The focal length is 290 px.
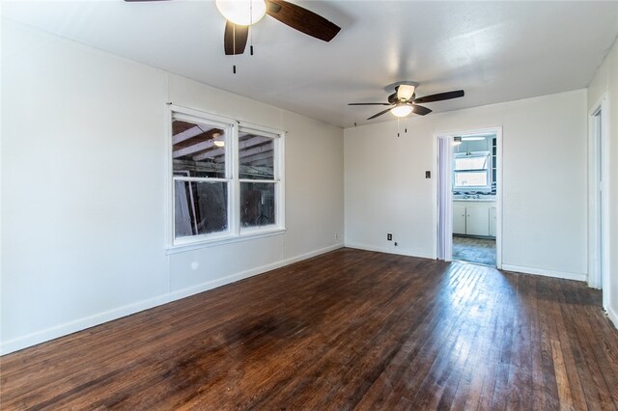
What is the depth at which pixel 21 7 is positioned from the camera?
215 cm

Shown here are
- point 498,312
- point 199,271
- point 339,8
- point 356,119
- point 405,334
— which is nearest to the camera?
point 339,8

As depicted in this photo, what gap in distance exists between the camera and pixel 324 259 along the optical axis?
5.30 metres

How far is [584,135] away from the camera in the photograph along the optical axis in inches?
155

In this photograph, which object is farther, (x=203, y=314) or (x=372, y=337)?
(x=203, y=314)

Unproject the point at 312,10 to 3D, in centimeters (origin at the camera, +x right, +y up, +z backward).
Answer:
(3, 149, -219)

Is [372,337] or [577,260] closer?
[372,337]

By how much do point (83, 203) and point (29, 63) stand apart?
4.02ft

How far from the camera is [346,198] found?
6359 millimetres

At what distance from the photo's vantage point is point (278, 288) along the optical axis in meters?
3.76

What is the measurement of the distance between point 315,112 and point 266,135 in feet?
3.38

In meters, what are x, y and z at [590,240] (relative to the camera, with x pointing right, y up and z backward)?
(3.75, -0.47, -3.82)

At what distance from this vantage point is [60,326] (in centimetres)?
257

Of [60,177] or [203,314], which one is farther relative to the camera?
[203,314]

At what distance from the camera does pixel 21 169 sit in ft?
7.75

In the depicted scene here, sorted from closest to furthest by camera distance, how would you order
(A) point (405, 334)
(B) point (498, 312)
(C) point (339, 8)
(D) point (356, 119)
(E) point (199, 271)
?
(C) point (339, 8) → (A) point (405, 334) → (B) point (498, 312) → (E) point (199, 271) → (D) point (356, 119)

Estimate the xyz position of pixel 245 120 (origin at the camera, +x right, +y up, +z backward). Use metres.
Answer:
(-0.92, 1.24, -4.17)

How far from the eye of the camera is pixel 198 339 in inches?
99.4

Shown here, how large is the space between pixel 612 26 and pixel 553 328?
2.68 metres

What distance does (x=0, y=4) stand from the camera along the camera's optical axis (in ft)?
7.00

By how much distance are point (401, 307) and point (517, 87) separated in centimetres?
329

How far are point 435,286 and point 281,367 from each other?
8.36 feet

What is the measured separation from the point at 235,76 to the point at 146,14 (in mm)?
1251
